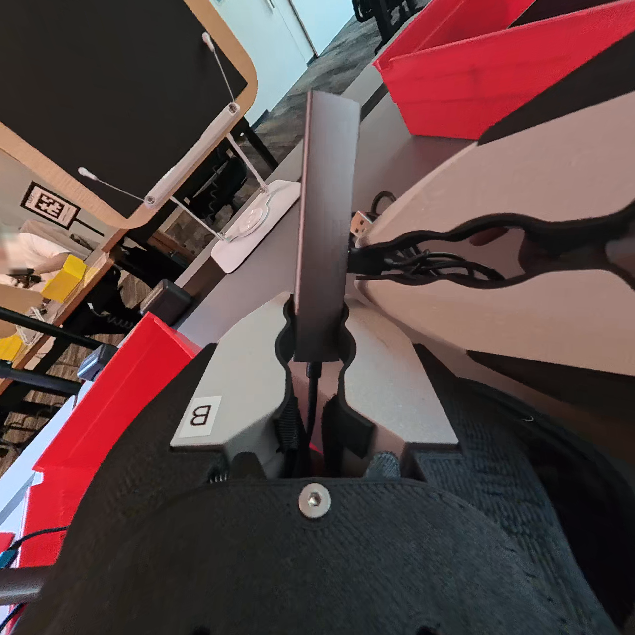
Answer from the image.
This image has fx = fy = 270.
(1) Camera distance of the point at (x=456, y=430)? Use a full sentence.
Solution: The point at (x=456, y=430) has a depth from the camera of 7 cm.
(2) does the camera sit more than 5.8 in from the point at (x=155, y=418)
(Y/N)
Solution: N
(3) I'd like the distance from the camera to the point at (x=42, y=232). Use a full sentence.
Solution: Along the camera's viewing axis, the point at (x=42, y=232) is 207 cm out.
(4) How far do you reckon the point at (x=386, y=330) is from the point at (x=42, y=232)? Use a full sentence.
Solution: The direct distance between the point at (x=386, y=330) and the point at (x=42, y=232) works out to 299 cm.
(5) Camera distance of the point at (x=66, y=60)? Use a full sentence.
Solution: In camera coordinates, the point at (x=66, y=60) has a depth of 34 cm.
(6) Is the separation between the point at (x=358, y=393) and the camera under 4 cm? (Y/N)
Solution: N
